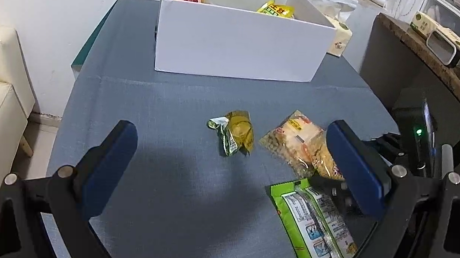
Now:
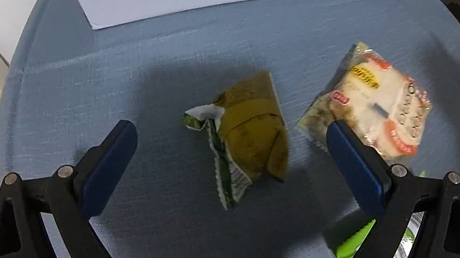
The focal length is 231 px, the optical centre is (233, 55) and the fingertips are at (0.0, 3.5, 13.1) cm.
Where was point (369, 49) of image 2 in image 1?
[301, 114]
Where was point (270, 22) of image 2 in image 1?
[252, 92]
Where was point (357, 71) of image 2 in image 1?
[291, 121]
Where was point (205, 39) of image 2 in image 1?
[219, 92]
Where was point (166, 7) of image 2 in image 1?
[200, 71]
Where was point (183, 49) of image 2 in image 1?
[207, 94]
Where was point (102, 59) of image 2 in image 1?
[161, 87]
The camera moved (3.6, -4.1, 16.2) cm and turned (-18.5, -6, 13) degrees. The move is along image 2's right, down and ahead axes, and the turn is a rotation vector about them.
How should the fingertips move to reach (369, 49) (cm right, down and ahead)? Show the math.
Match in image 1: (301, 114)
Lens distortion: too large to triangulate
Depth: about 15.9 cm
Right of the camera: about 10.7 cm
Down from the camera: about -0.4 cm
From the fingertips = (right, down, depth) - fingertips = (10.7, -0.4, 15.9) - (0.0, 3.5, 13.1) = (10.7, -3.9, 2.8) cm
Between the fingers? no
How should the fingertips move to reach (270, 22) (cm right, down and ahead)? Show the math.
Match in image 1: (252, 92)
Lens distortion: too large to triangulate
Depth: about 18.7 cm
Right of the camera = (x - centre x) * depth / focal length = (270 - 233) * 18.7 / 231 = 3.0 cm
Down from the camera = (y - centre y) * depth / focal length = (22 - 55) * 18.7 / 231 = -2.7 cm
From the fingertips = (right, down, depth) - fingertips = (3.0, -2.7, 18.7) - (0.0, 3.5, 13.1) = (3.0, -6.2, 5.6) cm
Between the fingers? no
